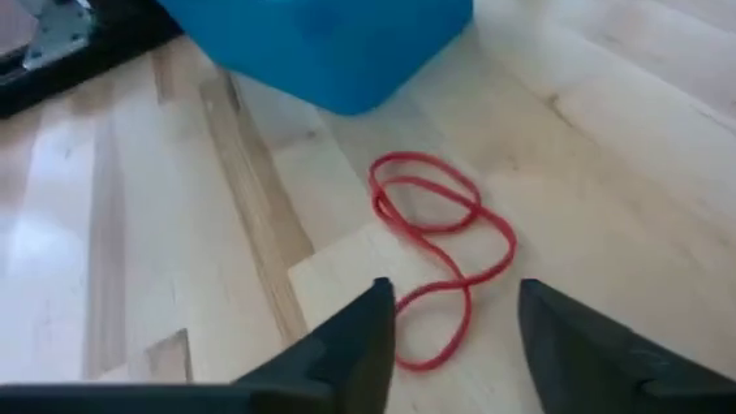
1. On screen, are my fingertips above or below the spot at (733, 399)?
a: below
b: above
b
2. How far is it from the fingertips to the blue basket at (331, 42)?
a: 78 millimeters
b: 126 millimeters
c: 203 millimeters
b
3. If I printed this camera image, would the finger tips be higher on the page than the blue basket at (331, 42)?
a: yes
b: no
b
